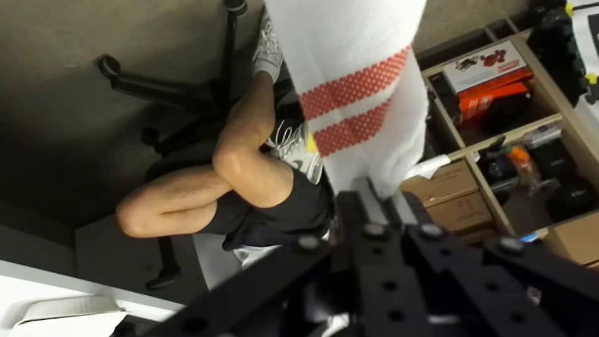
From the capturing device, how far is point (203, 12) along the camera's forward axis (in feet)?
4.673

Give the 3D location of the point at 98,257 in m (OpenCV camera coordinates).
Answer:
(-0.996, 0.439, 2.292)

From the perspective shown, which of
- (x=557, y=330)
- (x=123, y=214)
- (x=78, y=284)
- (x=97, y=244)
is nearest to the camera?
(x=557, y=330)

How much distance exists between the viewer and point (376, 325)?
8.7 centimetres

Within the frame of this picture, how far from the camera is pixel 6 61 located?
54.89 inches

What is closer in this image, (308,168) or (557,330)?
(557,330)

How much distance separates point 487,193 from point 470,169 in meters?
0.086

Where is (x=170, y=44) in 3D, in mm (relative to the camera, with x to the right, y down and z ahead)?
(-424, -408, 1504)

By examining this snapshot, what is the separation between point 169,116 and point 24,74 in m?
0.524

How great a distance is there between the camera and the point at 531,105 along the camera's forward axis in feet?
4.972

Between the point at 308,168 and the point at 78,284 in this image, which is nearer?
the point at 78,284

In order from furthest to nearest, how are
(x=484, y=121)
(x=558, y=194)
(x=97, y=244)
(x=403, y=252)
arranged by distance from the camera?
1. (x=97, y=244)
2. (x=484, y=121)
3. (x=558, y=194)
4. (x=403, y=252)

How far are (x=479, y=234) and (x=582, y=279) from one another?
55.07 inches

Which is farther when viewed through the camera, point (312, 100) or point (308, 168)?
point (308, 168)

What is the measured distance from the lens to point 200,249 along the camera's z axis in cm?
145.9

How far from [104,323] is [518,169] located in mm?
1219

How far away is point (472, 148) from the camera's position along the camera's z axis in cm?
144.2

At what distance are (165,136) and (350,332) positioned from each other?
6.265 feet

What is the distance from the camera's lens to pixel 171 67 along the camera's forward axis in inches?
62.64

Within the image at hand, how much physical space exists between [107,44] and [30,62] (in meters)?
0.246

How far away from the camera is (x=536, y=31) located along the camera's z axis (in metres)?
1.465

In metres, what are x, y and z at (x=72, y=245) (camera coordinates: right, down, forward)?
(-1.158, 0.393, 2.349)

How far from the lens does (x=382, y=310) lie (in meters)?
0.091
